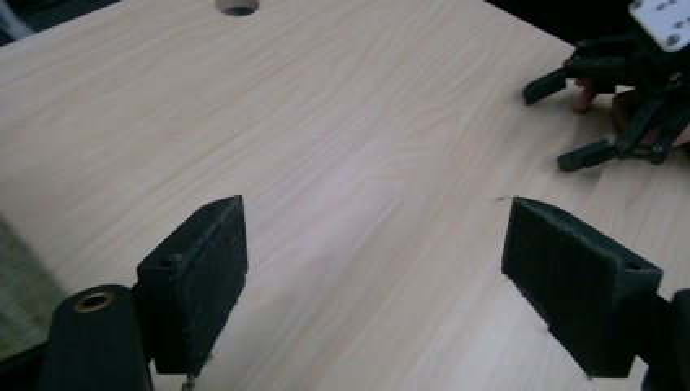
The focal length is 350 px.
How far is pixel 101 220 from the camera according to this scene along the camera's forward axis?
0.826 ft

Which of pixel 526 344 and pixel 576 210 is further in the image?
pixel 576 210

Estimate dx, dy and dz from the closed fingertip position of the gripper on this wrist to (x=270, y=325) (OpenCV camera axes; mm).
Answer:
(-58, 76, 114)

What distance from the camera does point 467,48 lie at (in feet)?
1.350

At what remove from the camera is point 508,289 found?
0.260 m

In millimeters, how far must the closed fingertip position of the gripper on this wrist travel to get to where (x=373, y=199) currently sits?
173

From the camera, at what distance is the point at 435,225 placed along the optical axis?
0.921 feet

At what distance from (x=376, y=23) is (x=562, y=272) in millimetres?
405

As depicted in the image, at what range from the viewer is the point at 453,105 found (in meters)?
0.359

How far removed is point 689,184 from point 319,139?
1.167 feet

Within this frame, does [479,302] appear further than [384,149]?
No

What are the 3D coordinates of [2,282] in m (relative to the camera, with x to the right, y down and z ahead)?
(-0.190, 0.048, 0.195)

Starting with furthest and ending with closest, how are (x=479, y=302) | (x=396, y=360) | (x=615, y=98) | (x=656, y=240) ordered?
(x=615, y=98)
(x=656, y=240)
(x=479, y=302)
(x=396, y=360)

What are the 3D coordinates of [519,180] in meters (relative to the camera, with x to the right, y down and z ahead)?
(0.157, -0.014, 0.316)

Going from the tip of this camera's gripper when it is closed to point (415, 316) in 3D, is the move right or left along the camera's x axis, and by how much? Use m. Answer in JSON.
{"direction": "right", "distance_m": 0.039}

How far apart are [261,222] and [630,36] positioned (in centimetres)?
35.7

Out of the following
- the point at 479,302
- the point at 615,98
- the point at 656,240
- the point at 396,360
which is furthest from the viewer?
the point at 615,98

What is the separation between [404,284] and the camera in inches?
9.94

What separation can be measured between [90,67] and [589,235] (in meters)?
0.407

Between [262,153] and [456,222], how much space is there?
0.555 ft

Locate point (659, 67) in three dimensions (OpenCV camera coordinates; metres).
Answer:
(0.251, -0.102, 0.280)

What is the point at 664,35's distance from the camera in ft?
0.858

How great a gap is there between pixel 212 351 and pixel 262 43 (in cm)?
30.2

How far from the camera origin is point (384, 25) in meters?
0.416

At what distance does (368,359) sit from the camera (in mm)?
224

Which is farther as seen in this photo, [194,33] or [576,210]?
[194,33]

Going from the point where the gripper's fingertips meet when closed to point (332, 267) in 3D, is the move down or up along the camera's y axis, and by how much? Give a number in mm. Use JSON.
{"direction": "down", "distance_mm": 44}
